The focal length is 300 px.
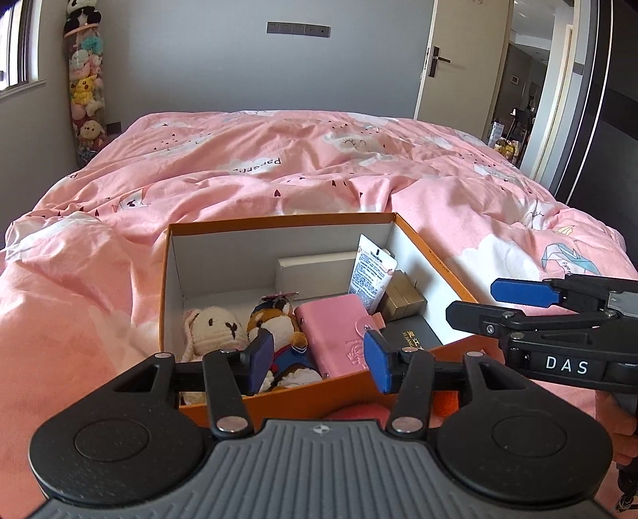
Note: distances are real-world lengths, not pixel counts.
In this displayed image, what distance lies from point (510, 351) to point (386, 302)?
24.5 centimetres

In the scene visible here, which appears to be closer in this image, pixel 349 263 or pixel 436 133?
pixel 349 263

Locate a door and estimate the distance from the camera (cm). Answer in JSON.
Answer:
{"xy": [450, 59], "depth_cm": 172.2}

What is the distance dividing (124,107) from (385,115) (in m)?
1.972

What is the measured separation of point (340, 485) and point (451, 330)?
31.6cm

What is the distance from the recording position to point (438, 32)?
5.120 ft

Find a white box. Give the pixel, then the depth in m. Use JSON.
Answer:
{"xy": [319, 265], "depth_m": 0.380}

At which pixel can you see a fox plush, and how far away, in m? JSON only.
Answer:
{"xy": [278, 319], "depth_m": 0.288}

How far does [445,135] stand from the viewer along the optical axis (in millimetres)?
1253

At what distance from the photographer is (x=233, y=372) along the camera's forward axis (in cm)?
10.1

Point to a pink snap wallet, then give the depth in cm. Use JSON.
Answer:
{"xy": [338, 339], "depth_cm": 29.1}

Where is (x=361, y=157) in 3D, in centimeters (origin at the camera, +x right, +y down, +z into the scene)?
(11.8, -31.6, 82.1)

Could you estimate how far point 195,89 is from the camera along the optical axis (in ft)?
5.420

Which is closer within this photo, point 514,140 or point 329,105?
point 329,105

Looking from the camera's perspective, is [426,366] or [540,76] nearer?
[426,366]

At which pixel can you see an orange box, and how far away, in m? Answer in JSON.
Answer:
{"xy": [278, 219], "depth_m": 0.344}

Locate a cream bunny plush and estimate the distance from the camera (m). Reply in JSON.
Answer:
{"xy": [217, 325], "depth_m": 0.254}

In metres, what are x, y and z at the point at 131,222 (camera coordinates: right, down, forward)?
(-0.333, -0.078, 0.445)

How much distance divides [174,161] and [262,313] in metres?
0.526

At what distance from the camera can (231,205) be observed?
0.449 m

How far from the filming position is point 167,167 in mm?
603

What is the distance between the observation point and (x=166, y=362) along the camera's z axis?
88 mm

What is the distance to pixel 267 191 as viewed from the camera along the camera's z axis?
1.539 feet
